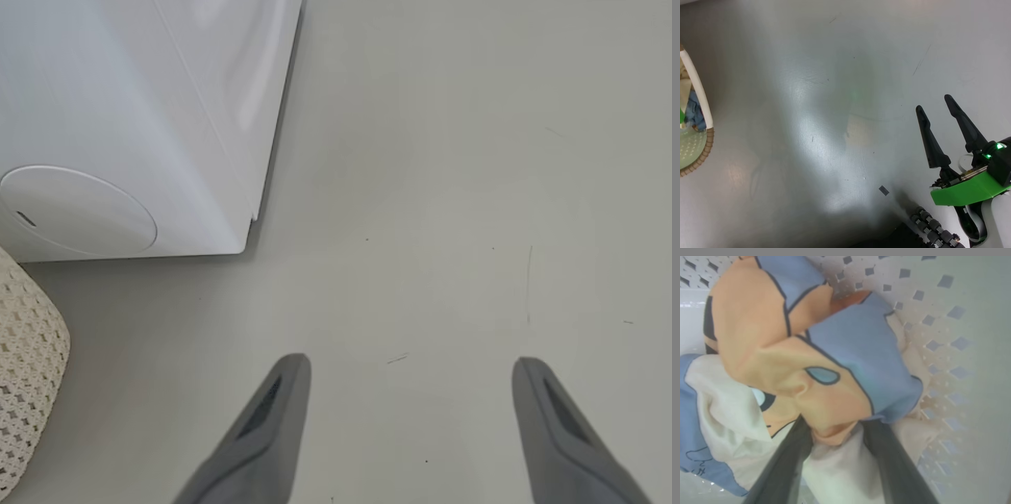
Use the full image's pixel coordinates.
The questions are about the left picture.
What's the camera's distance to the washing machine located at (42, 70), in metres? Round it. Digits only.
0.28
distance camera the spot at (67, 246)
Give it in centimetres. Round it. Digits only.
43
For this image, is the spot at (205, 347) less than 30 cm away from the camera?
No.
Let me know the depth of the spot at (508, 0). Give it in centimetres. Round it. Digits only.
57
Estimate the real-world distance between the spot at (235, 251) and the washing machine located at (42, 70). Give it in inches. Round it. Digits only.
7
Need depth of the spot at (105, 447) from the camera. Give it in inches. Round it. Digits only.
14
